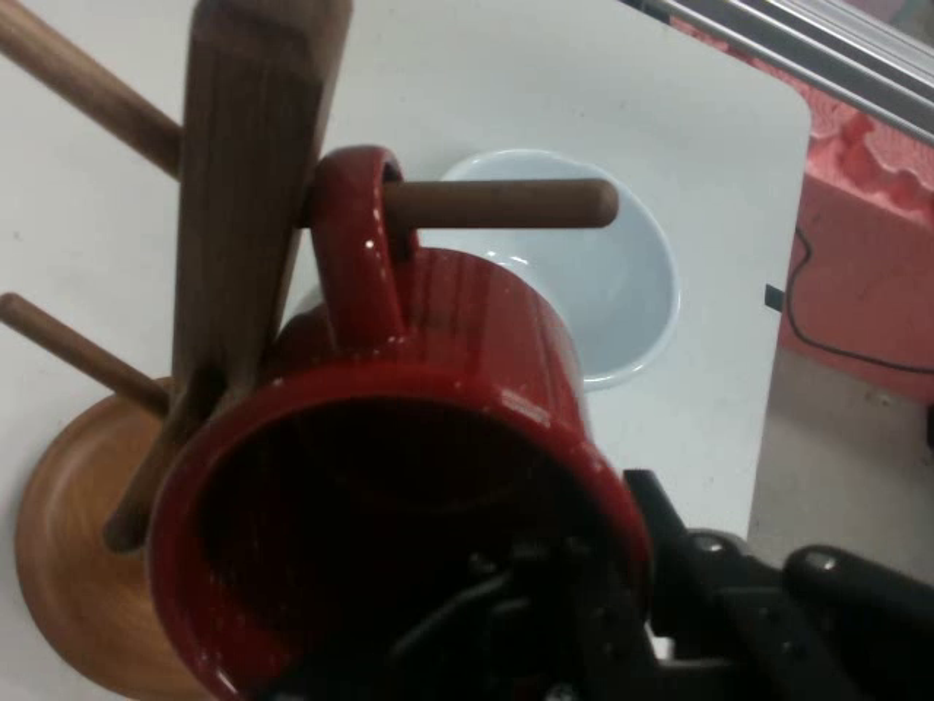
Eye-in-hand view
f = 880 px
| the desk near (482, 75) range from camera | 58 cm |
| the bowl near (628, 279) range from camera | 47 cm |
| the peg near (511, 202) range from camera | 16 cm |
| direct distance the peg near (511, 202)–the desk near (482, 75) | 44 cm |
